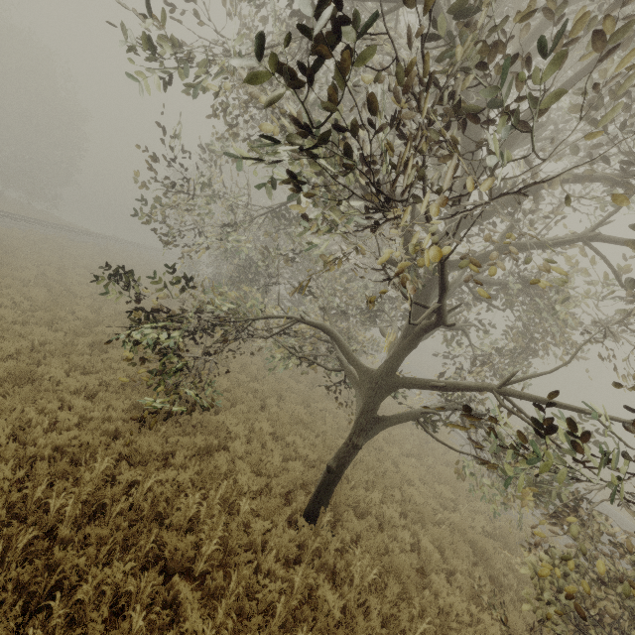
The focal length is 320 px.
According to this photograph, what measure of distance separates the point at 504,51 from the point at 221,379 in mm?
10893

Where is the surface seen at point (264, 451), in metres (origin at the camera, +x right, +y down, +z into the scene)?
(-1.42, 3.59, 8.48)

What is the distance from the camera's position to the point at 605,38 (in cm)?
212

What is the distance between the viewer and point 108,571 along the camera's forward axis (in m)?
3.96

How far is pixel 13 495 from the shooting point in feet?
14.9

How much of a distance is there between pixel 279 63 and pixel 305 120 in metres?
2.45

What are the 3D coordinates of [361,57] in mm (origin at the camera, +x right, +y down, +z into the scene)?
(290, -1711, 2086)

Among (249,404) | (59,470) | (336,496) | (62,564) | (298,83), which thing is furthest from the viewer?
(249,404)

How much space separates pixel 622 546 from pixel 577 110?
670 cm

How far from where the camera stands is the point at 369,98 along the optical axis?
2143 millimetres

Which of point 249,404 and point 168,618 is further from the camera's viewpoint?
point 249,404

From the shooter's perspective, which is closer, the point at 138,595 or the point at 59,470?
the point at 138,595

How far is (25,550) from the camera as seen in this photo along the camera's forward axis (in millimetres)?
4156

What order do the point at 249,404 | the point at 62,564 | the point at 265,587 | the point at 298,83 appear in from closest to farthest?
the point at 298,83 < the point at 62,564 < the point at 265,587 < the point at 249,404

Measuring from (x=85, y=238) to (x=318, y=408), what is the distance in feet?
101

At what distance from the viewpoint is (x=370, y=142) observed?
2395 mm

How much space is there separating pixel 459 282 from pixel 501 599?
22.4 ft

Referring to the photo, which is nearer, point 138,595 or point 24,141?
point 138,595

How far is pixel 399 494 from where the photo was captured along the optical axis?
910 centimetres

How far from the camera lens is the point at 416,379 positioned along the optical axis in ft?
19.7

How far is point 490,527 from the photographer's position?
937cm
